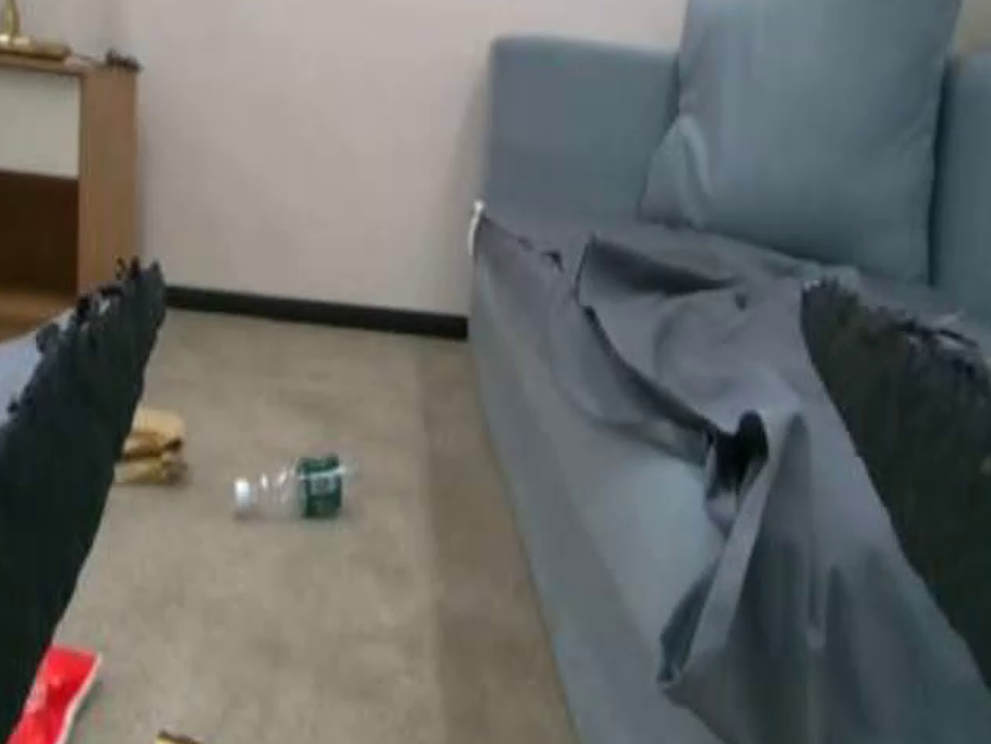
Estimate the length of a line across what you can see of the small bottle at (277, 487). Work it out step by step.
True span ≈ 15.4 cm
Edge pixels: (233, 487), (344, 487)
Span in pixels = 344 − 233 = 111 px
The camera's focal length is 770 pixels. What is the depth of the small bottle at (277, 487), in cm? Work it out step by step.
Depth = focal length × true span / span in pixels = 770 × 15.4 / 111 = 106.8 cm
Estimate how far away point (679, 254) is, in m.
1.10
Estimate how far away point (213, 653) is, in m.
0.82
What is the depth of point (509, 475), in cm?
105.4
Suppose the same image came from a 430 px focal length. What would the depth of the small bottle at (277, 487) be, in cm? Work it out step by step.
Depth = focal length × true span / span in pixels = 430 × 15.4 / 111 = 59.7 cm
